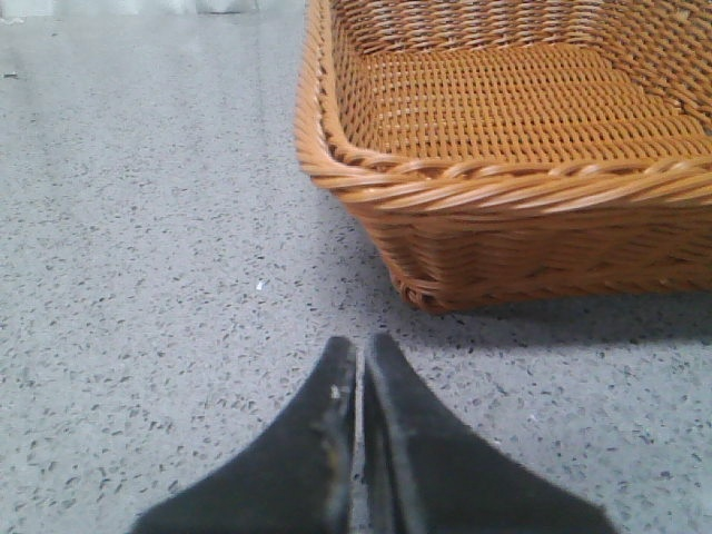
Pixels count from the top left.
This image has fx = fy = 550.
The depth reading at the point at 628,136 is two hundred ninety-three millimetres.
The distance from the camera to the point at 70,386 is one hundred seventy-five millimetres.
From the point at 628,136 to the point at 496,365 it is one hundred eighty millimetres.
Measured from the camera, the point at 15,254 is two hundred thirty-four millimetres away.
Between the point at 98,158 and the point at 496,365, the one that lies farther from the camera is the point at 98,158.
